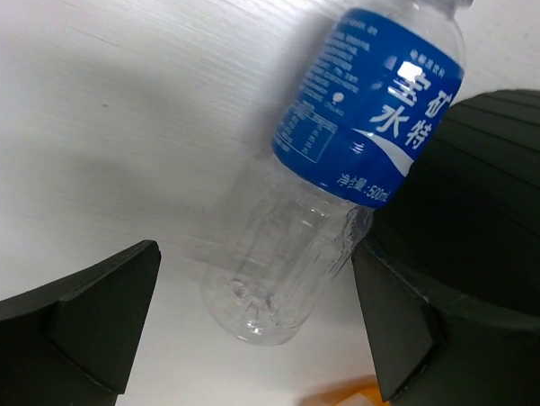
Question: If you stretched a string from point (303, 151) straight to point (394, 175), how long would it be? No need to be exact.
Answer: ~41 mm.

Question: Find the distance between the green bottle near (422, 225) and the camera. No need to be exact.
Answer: I can't find the green bottle in this picture.

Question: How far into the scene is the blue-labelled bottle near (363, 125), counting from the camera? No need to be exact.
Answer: ~140 mm.

